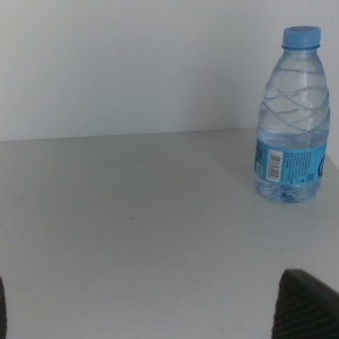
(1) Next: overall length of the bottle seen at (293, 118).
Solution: Roughly 16.4 cm at its longest.
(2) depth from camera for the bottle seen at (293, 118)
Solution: Depth: 40.6 cm.
